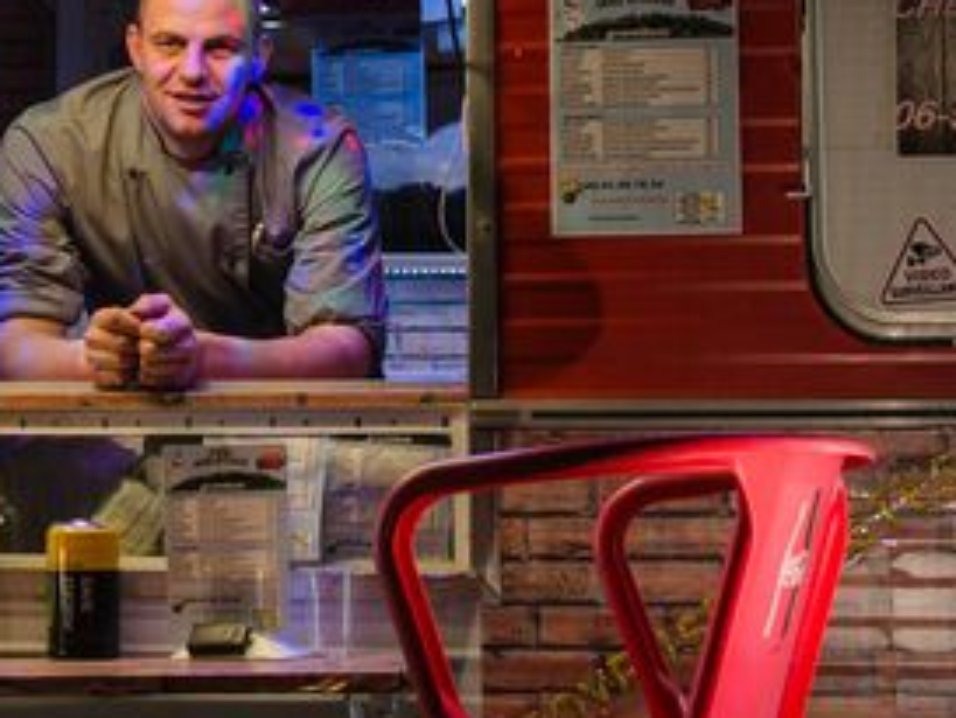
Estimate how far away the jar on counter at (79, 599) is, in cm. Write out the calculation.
Edges: (84, 520), (83, 660)
Actual span ~ 25.3 cm
Span in pixels = sqrt((84 - 83)**2 + (660 - 520)**2) = 140 px
Focal length ~ 2320 px
Distance = focal length * actual span / span in pixels = 2320 * 25.3 / 140 = 419.3 cm
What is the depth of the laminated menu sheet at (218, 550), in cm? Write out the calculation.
Edges: (226, 444), (226, 625)
Actual span ~ 34.3 cm
Span in pixels = 625 - 444 = 181 px
Distance = focal length * actual span / span in pixels = 2320 * 34.3 / 181 = 439.6 cm
